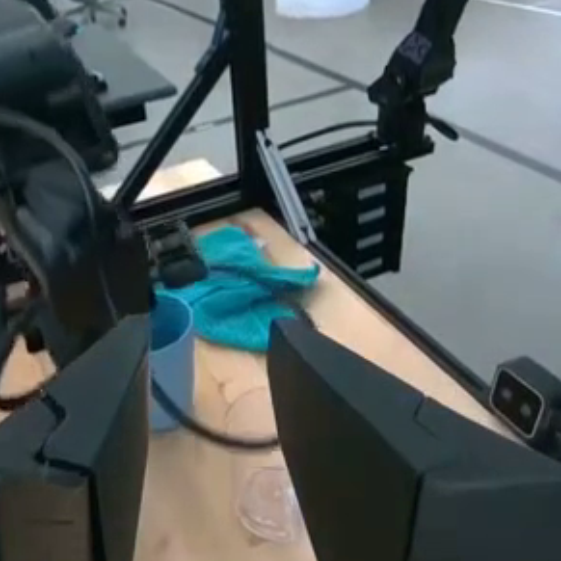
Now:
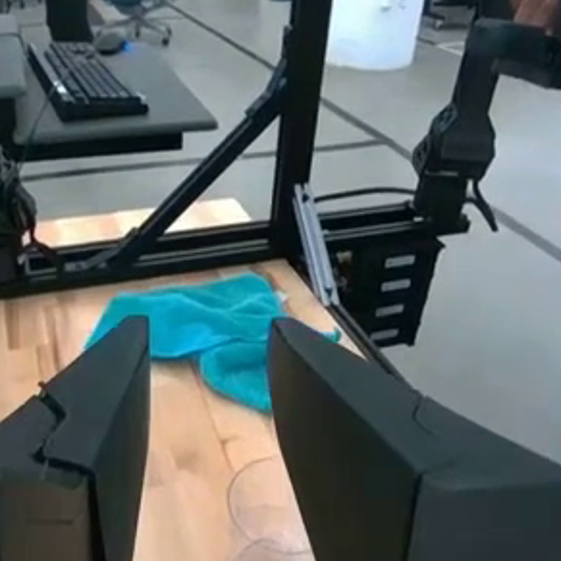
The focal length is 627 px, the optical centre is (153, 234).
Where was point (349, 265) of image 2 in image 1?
[323, 203]
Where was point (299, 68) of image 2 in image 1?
[238, 15]
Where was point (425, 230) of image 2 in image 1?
[391, 157]
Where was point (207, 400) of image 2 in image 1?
[198, 350]
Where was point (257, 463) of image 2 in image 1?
[251, 393]
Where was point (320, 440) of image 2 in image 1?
on the gripper
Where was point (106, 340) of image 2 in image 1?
on the gripper
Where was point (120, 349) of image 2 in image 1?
on the gripper
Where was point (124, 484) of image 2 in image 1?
on the gripper
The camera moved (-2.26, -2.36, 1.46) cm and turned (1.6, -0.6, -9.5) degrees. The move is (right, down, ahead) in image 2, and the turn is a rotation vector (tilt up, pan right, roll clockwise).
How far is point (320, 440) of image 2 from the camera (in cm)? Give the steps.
Same point in image 1: it moves with the camera, so can't triangulate
Depth by eye ≈ 8.0 cm
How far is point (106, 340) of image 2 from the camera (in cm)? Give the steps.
Same point in image 1: it moves with the camera, so can't triangulate
Depth by eye ≈ 9.2 cm
